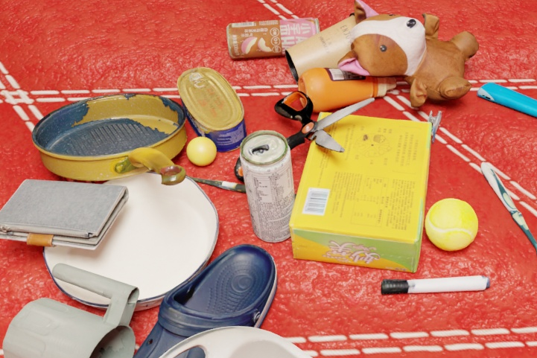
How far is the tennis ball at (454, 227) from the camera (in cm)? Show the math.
Opposite edges: (424, 224), (478, 224)
Real size: about 6.7 cm
Size in the image = 478 - 424 = 54 px
Focal length: about 680 px
Distance from the camera = focal length * real size / size in the image = 680 * 6.7 / 54 = 84.4 cm
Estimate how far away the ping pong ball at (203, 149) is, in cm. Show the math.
Opposite edges: (185, 151), (217, 151)
Real size: about 4.3 cm
Size in the image = 217 - 185 = 32 px
Distance from the camera = focal length * real size / size in the image = 680 * 4.3 / 32 = 91.4 cm
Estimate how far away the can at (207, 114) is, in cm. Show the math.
Opposite edges: (197, 67), (228, 151)
Real size: about 13.0 cm
Size in the image = sqrt((228 - 197)^2 + (151 - 67)^2) = 90 px
Distance from the camera = focal length * real size / size in the image = 680 * 13.0 / 90 = 98.2 cm
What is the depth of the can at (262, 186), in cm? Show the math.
Opposite edges: (259, 130), (274, 243)
Real size: about 13.8 cm
Size in the image = sqrt((274 - 259)^2 + (243 - 130)^2) = 114 px
Distance from the camera = focal length * real size / size in the image = 680 * 13.8 / 114 = 82.3 cm
